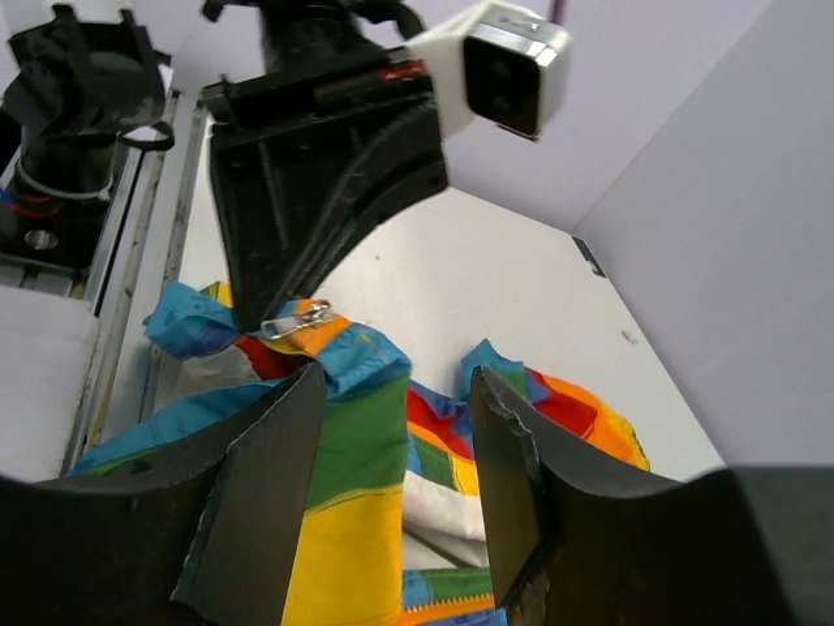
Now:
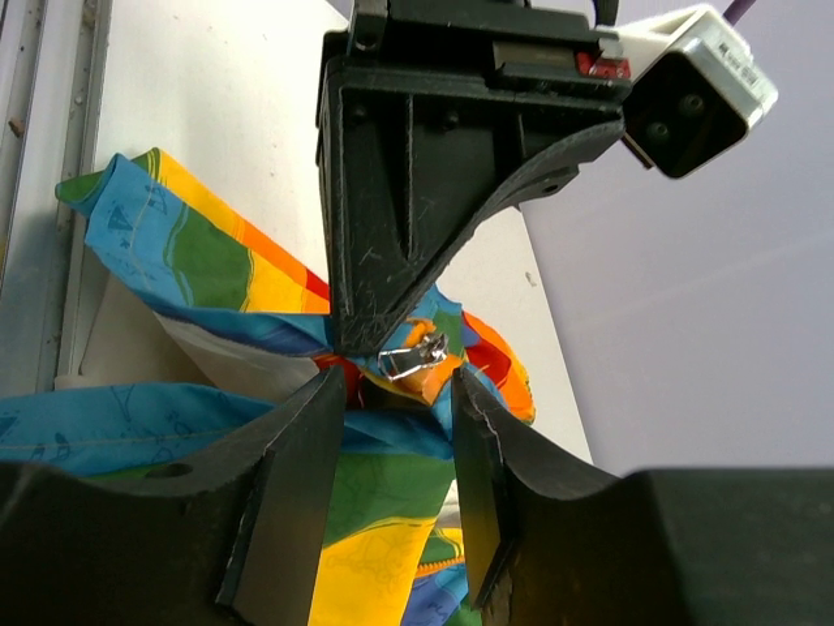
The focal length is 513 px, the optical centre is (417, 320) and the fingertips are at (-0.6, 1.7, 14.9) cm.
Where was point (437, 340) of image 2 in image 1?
[322, 307]
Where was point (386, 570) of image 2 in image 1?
[363, 544]
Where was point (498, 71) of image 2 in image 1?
[319, 102]
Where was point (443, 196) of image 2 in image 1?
[310, 202]
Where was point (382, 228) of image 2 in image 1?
[263, 236]
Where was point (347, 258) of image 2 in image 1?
[236, 262]
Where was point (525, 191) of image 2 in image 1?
[402, 185]
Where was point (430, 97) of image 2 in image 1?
[276, 137]
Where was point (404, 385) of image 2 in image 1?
[291, 344]
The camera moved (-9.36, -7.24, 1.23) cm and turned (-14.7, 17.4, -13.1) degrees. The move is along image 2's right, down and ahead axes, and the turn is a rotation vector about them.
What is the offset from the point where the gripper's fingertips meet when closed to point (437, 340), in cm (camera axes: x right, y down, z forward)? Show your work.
In image 1: (322, 307)
Lens distortion: small
With the camera's turn undone = (322, 307) rotated by (14.7, -17.4, 13.1) degrees = (160, 117)
Parallax in x = 160 − 437 = -277 px
Pixels from centre = 160 − 417 = -257 px
Depth = (focal length × move right − pixels from centre × move ahead) ÷ parallax = (513 × (-9.36) − (-257) × 1.23) ÷ (-277) = (-4801.68 − (-316.11)) ÷ (-277) = -4485.57 ÷ (-277) = 16.2 cm
Right of the camera = (x − centre x) × depth ÷ focal length = (437 − 417) × 16.2 ÷ 513 = 0.6 cm
Down from the camera = (y − centre y) × depth ÷ focal length = (340 − 320) × 16.2 ÷ 513 = 0.6 cm
Offset = (right, down, depth) − fingertips = (0.6, 0.6, 16.2) − (-0.6, 1.7, 14.9) = (1.2, -1.1, 1.3) cm
Between the fingers? no
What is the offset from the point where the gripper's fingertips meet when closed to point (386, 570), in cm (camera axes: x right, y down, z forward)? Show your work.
In image 1: (363, 544)
Lens distortion: small
With the camera's turn undone = (363, 544) rotated by (14.7, -17.4, 13.1) degrees = (169, 378)
Parallax in x = 169 − 386 = -217 px
Pixels from centre = 169 − 417 = -248 px
Depth = (focal length × move right − pixels from centre × move ahead) ÷ parallax = (513 × (-9.36) − (-248) × 1.23) ÷ (-217) = (-4801.68 − (-305.04)) ÷ (-217) = -4496.64 ÷ (-217) = 20.7 cm
Right of the camera = (x − centre x) × depth ÷ focal length = (386 − 417) × 20.7 ÷ 513 = -1.3 cm
Down from the camera = (y − centre y) × depth ÷ focal length = (570 − 320) × 20.7 ÷ 513 = 10.1 cm
Offset = (right, down, depth) − fingertips = (-1.3, 10.1, 20.7) − (-0.6, 1.7, 14.9) = (-0.7, 8.4, 5.8) cm
Between the fingers? no
